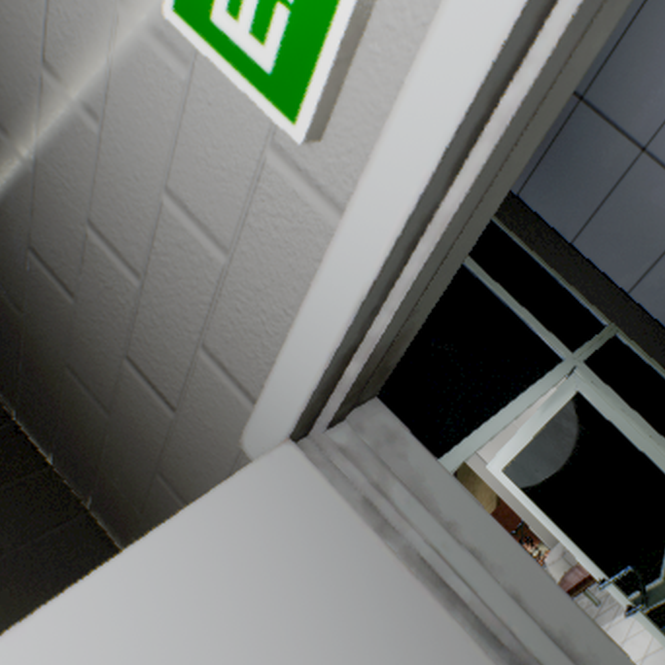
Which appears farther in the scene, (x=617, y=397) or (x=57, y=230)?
(x=617, y=397)

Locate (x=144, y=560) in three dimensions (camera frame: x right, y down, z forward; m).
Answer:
(-0.24, 0.30, 0.84)

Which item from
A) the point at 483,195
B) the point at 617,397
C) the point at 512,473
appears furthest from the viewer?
the point at 512,473

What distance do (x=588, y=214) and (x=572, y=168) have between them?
30 centimetres

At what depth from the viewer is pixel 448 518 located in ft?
3.46

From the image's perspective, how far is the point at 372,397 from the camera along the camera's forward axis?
1193mm

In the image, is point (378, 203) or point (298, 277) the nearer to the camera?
point (378, 203)

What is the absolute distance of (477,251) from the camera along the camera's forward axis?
3.81 m

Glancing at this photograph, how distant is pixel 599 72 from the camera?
139 inches

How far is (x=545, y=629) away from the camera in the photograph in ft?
3.13

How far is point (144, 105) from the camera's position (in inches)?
41.2

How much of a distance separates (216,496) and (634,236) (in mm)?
3468

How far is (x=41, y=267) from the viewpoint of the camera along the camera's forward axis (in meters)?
1.44

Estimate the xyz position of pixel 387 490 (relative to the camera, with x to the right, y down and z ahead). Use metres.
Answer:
(0.10, 0.26, 1.01)

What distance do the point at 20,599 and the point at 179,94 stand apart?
119 centimetres

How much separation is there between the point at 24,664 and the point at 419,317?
2.31 feet

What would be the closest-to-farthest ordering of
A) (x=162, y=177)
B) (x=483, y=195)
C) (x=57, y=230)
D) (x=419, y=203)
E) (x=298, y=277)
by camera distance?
1. (x=419, y=203)
2. (x=483, y=195)
3. (x=298, y=277)
4. (x=162, y=177)
5. (x=57, y=230)

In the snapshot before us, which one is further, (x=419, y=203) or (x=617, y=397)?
(x=617, y=397)

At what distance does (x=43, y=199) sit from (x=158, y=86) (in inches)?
18.0

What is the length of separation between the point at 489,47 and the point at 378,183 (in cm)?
20

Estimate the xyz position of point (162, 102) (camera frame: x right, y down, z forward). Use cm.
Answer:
(-24, -33, 102)

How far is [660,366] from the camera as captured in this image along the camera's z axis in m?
3.66

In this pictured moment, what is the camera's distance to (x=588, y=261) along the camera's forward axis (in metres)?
3.83
